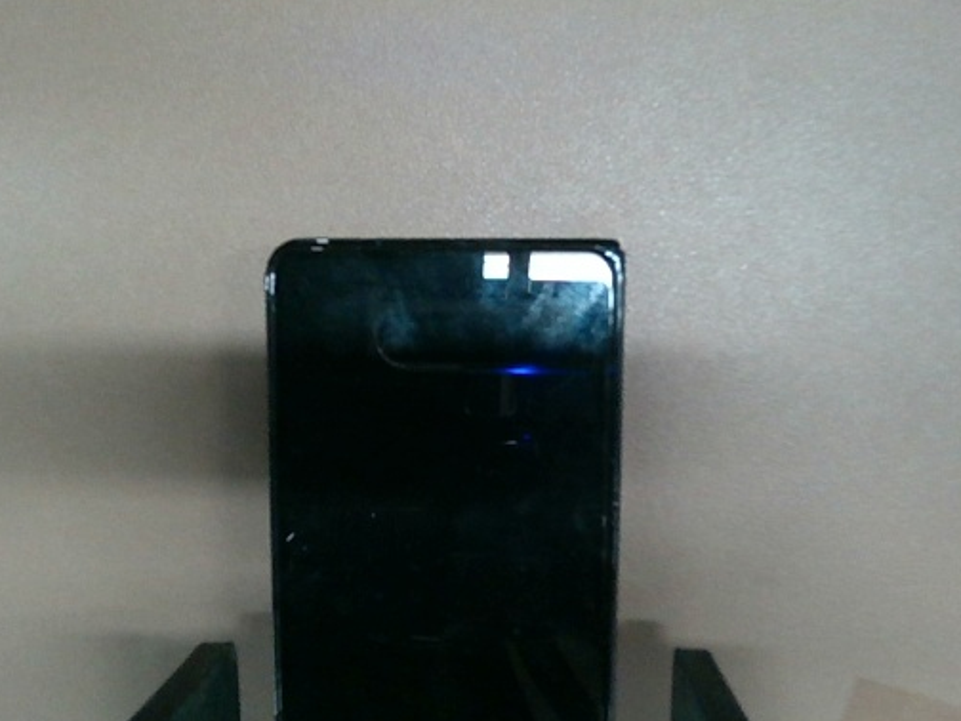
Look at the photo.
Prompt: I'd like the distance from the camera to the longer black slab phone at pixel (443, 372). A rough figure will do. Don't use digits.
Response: One hundred forty millimetres

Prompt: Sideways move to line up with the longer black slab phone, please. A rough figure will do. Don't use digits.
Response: Two millimetres left

